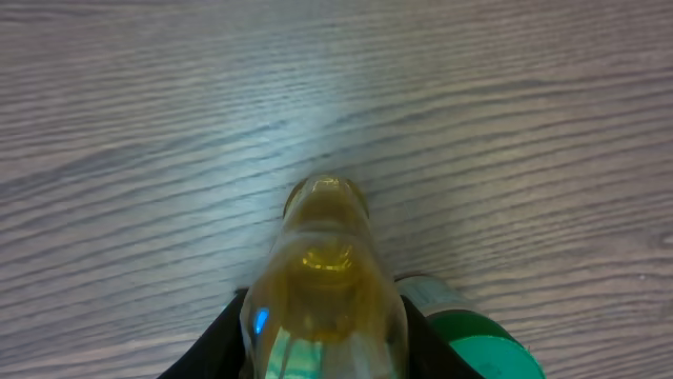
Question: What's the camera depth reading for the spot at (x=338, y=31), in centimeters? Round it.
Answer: Roughly 21 cm

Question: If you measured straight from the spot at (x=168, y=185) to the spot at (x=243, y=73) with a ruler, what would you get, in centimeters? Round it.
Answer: Roughly 8 cm

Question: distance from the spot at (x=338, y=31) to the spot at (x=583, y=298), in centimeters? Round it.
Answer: Roughly 24 cm

